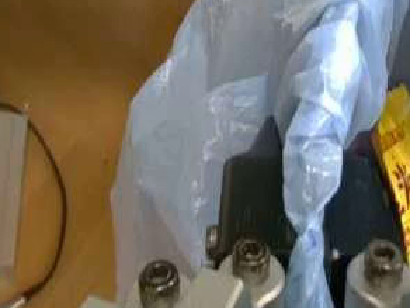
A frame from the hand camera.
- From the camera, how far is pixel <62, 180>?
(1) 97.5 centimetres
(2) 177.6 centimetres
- (1)
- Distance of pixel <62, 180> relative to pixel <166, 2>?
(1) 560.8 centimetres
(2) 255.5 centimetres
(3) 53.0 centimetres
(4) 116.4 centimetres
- (3)
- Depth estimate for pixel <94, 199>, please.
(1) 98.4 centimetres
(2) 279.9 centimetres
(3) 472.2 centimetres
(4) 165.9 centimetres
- (1)
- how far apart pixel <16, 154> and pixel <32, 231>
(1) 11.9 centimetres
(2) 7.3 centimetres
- (1)
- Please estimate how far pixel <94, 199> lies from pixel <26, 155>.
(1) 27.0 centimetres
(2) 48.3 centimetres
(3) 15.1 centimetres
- (3)
